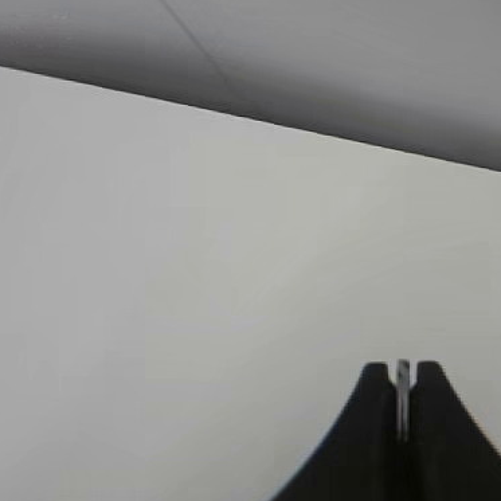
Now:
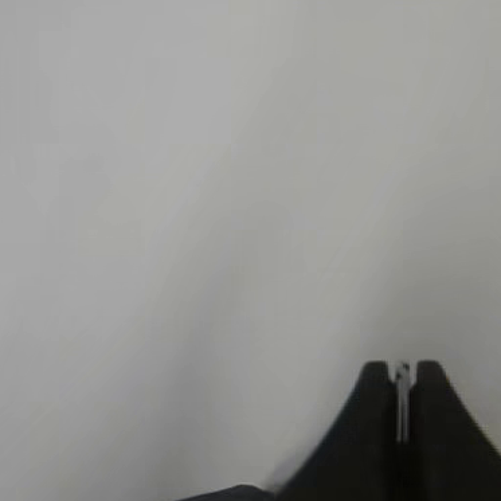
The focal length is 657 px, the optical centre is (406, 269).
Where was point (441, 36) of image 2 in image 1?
[496, 234]
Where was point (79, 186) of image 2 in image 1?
[172, 285]
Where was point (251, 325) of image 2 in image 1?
[317, 427]
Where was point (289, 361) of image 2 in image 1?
hidden
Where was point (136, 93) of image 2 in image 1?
[235, 220]
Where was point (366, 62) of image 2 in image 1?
[435, 239]
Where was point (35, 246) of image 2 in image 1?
[122, 328]
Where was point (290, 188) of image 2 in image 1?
[363, 323]
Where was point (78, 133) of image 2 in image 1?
[177, 242]
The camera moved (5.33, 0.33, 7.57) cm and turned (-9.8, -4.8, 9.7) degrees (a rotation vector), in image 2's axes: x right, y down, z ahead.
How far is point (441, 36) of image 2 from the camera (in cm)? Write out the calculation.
Same point in image 1: (496, 234)
Lens distortion: small
Corrected for the turn = (496, 234) rotated by (9.8, 4.8, -9.7) degrees = (539, 98)
Shift in x = 539 - 441 = 98 px
Pixels from centre = 539 - 406 = 133 px
Depth = (focal length * move right - pixels from centre * move ahead) / shift = (657 * 5.33 - 133 * 7.57) / 98 = (3501.81 - 1006.81) / 98 = 2495 / 98 = 25.5 cm
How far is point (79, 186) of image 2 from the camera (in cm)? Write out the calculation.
Same point in image 1: (172, 285)
Lens distortion: small
Corrected for the turn = (172, 285) rotated by (9.8, 4.8, -9.7) degrees = (228, 208)
Shift in x = 228 - 79 = 149 px
Pixels from centre = 228 - 406 = -178 px
Depth = (focal length * move right - pixels from centre * move ahead) / shift = (657 * 5.33 - (-178) * 7.57) / 149 = (3501.81 - (-1347.46)) / 149 = 4849.27 / 149 = 32.5 cm
